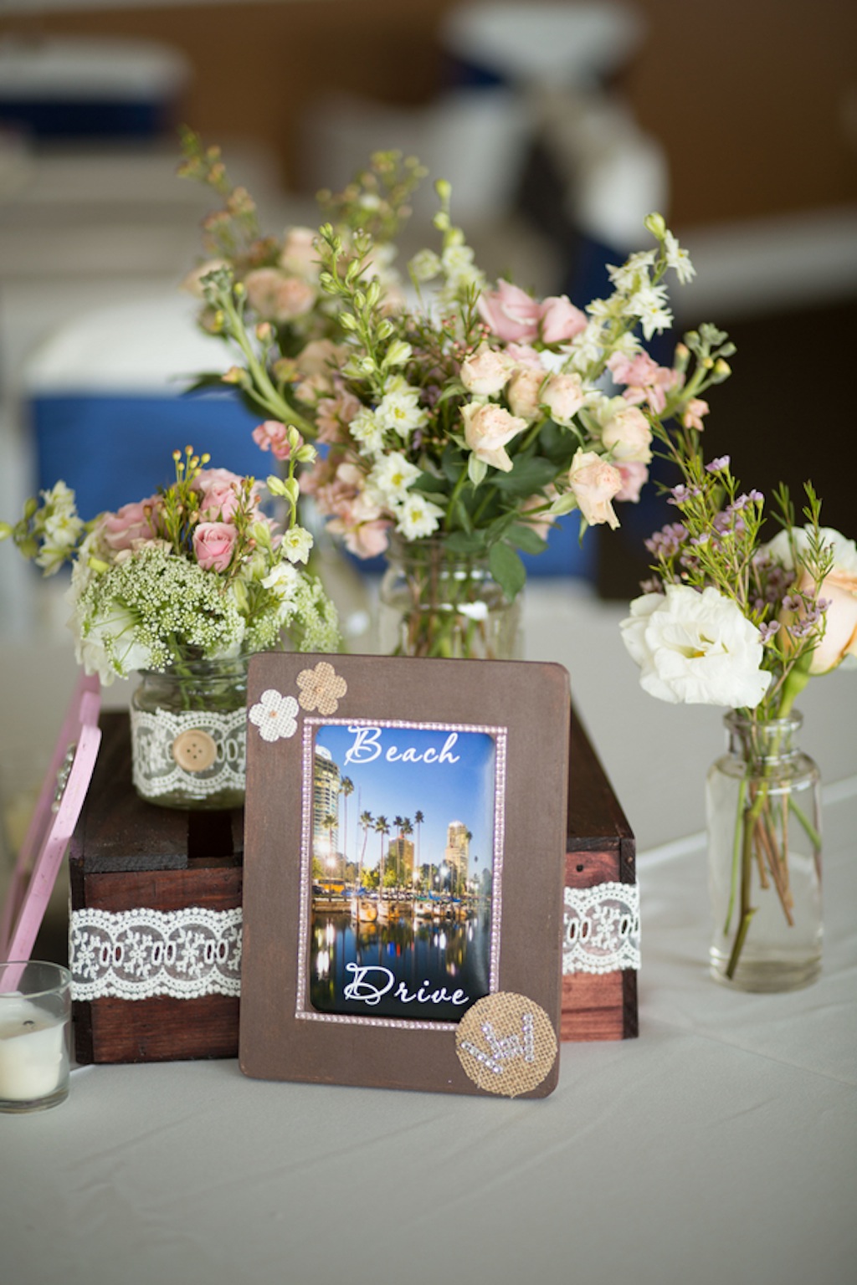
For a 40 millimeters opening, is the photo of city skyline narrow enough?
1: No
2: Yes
1

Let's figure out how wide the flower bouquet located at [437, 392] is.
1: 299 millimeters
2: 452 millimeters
1

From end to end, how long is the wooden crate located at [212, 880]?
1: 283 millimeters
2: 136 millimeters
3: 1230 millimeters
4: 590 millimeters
1

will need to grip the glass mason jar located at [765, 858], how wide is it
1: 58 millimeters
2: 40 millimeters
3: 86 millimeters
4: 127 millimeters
1

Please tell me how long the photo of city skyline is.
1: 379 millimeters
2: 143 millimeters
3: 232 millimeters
2

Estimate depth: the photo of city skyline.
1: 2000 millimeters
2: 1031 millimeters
2

